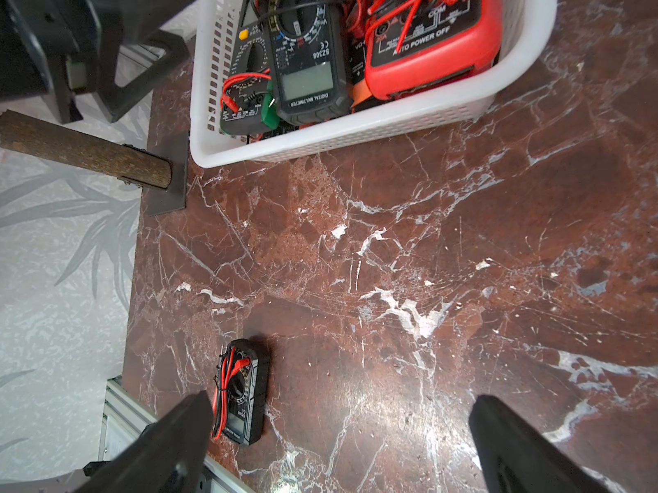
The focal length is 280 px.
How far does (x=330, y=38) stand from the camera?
21.3cm

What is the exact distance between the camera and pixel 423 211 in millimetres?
280

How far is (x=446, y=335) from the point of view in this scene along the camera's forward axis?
0.258 meters

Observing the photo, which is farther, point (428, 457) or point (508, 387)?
point (428, 457)

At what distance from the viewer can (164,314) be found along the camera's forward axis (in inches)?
21.67

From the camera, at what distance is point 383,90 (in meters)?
0.202

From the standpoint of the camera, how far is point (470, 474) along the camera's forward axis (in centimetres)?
23.8

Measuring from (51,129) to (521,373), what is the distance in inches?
25.80

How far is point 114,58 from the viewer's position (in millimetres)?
132

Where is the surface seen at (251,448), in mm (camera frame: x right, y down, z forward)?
(-107, 262, 389)

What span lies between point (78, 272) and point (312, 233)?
1.935ft

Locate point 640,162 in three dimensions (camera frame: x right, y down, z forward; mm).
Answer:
(226, -57, 193)

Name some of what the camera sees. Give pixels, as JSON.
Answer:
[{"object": "white perforated basket", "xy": [337, 137]}]

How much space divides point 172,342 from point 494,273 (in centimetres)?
53.9

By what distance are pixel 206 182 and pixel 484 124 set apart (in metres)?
0.441

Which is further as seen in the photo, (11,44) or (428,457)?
(428,457)

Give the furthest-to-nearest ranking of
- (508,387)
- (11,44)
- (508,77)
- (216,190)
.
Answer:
(216,190) > (508,387) > (508,77) > (11,44)

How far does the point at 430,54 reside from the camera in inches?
6.76
